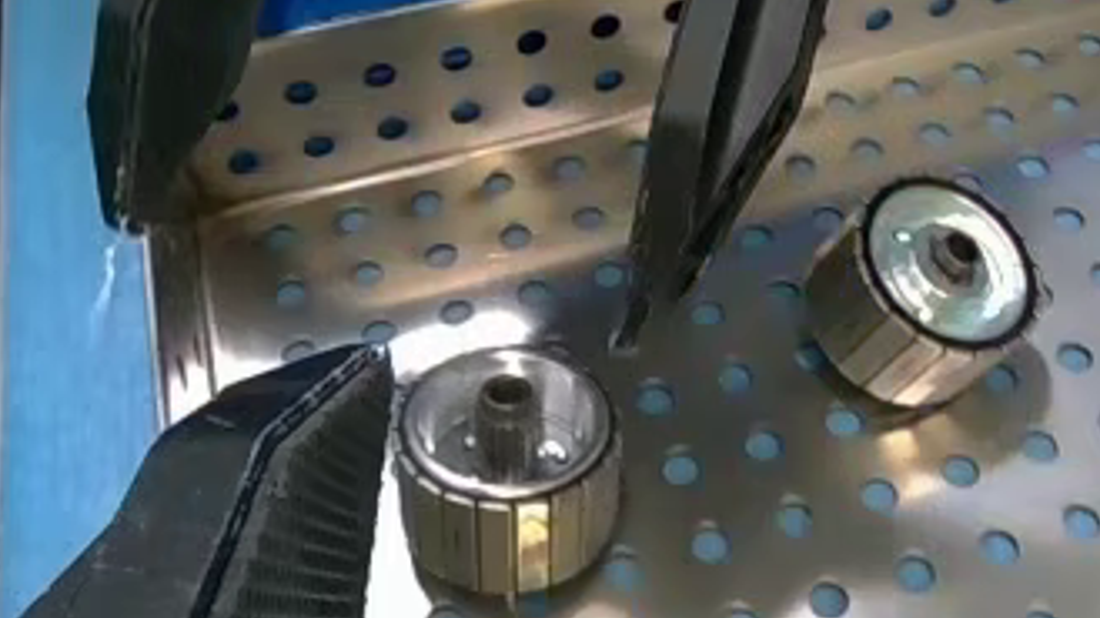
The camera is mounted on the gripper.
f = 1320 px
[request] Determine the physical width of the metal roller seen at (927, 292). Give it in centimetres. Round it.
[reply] ~4 cm.
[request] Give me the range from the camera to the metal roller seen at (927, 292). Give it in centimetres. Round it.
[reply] ~21 cm.
